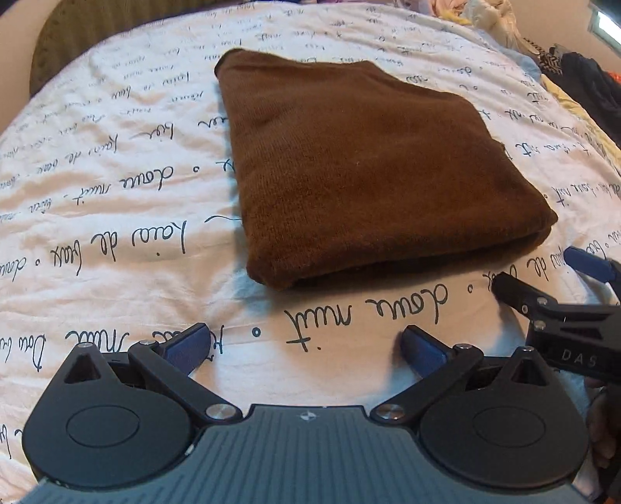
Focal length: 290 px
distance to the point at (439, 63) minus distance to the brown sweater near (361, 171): 19 centimetres
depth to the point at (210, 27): 40 centimetres
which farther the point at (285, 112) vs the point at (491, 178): the point at (285, 112)
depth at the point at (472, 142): 16 centimetres
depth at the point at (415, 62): 33 centimetres
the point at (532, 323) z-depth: 10 centimetres
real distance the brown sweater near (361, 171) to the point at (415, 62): 33 centimetres
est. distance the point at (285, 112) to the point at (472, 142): 13 centimetres
